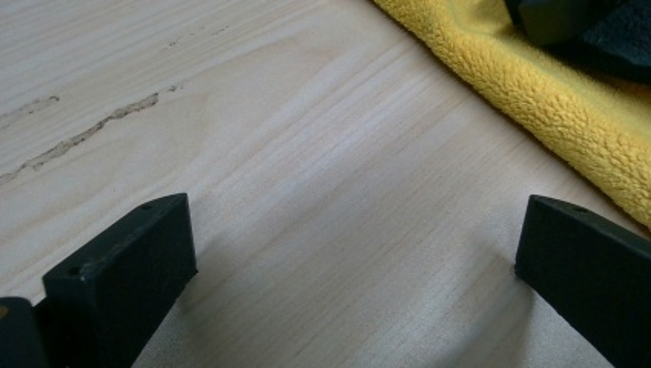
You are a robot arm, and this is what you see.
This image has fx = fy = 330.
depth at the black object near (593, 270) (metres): 0.07
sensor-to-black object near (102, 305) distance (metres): 0.06
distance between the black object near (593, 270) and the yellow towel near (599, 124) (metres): 0.06
